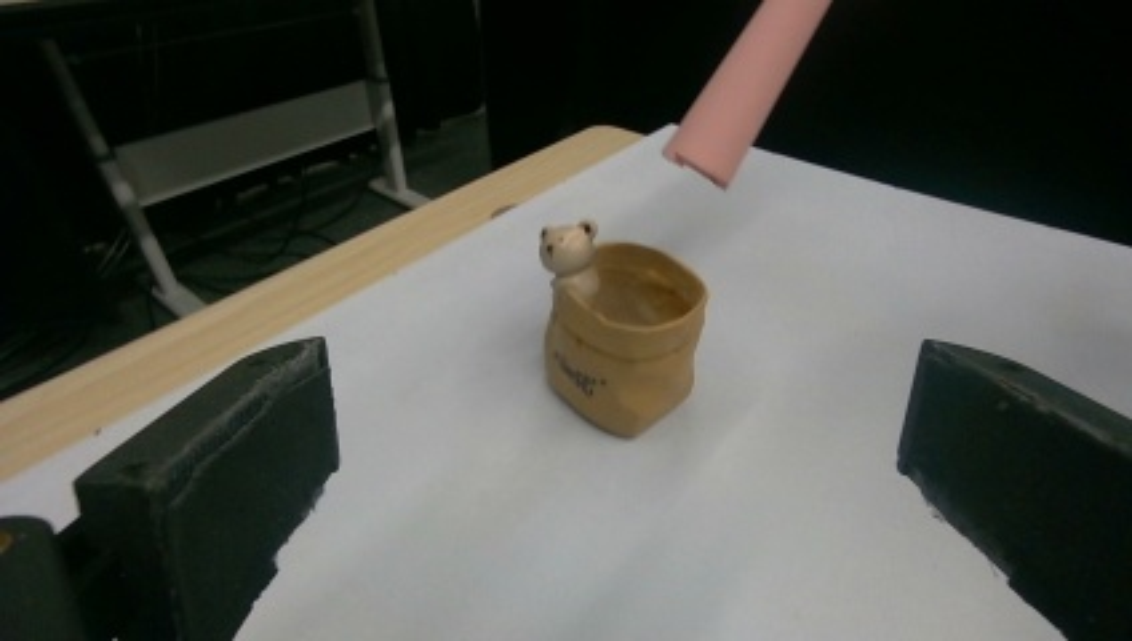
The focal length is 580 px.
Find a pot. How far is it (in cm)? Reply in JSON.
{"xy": [620, 351], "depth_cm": 27.3}
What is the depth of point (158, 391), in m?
0.367
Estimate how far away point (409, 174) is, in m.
2.133
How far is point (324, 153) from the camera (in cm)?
210.7
